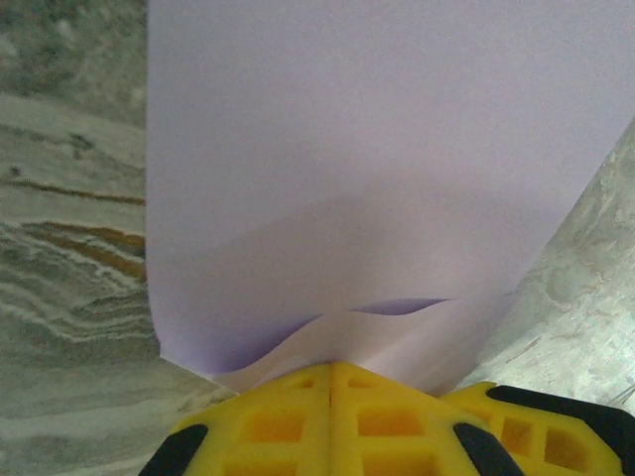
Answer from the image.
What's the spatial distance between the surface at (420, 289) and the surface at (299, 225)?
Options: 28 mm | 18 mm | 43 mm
43 mm
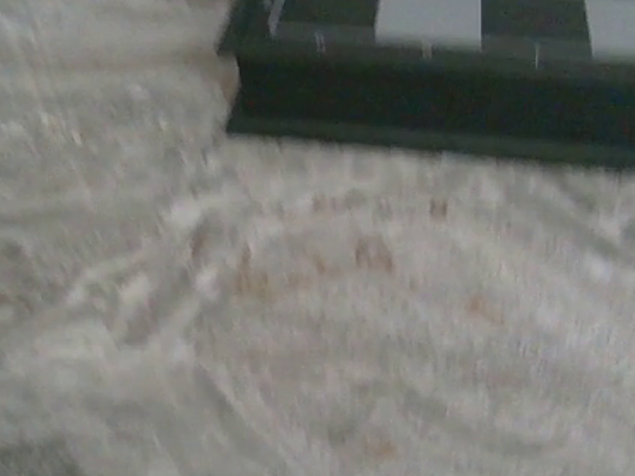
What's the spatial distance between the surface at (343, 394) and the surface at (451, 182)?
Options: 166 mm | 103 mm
103 mm
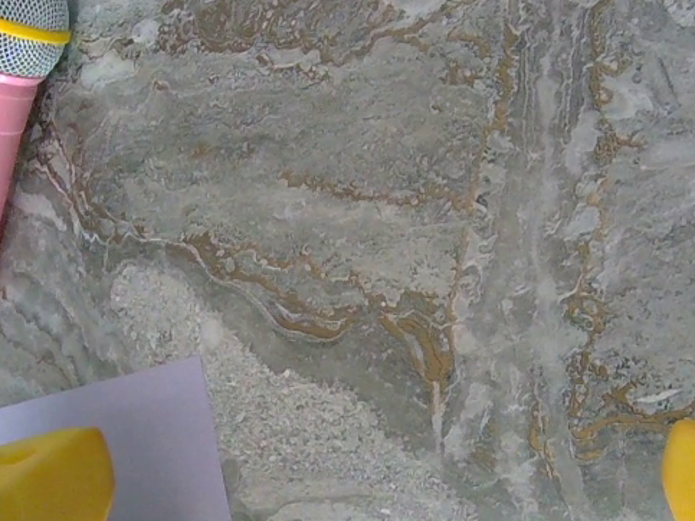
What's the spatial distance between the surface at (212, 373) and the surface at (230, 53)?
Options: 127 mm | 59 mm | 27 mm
127 mm
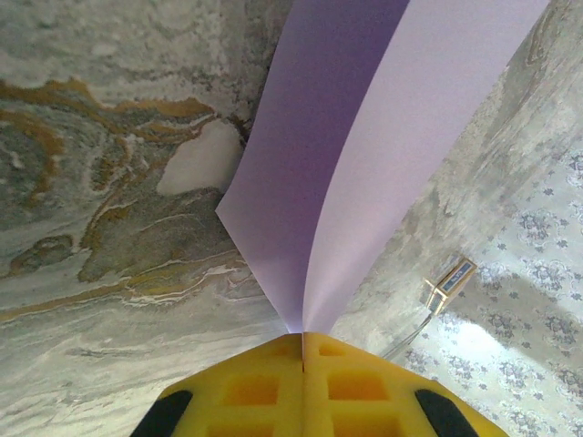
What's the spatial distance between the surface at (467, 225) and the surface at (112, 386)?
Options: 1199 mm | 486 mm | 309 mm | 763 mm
309 mm
